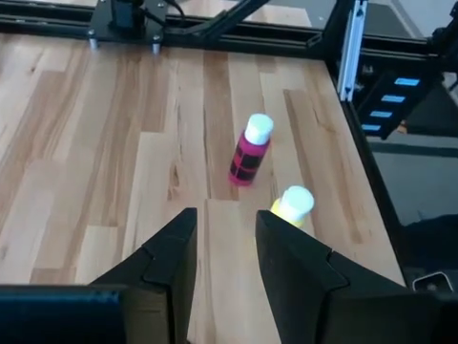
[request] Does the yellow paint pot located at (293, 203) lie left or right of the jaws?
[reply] For the yellow paint pot located at (293, 203), it's right.
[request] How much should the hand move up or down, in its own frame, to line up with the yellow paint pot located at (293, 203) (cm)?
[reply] In the end effector's frame, the vertical correction needed to align with the yellow paint pot located at (293, 203) is 6 cm down.
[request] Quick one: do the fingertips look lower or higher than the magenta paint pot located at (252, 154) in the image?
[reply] In the image, the fingertips appear lower than the magenta paint pot located at (252, 154).
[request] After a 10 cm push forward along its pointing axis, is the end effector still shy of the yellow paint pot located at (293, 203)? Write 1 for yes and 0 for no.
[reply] 1
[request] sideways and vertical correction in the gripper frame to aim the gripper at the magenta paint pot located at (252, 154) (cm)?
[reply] The in-plane displacement from the gripper axis to the magenta paint pot located at (252, 154) amounts to 5 cm to the right and 4 cm down.
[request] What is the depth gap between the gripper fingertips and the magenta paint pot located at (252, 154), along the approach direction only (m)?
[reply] About 0.23 m.
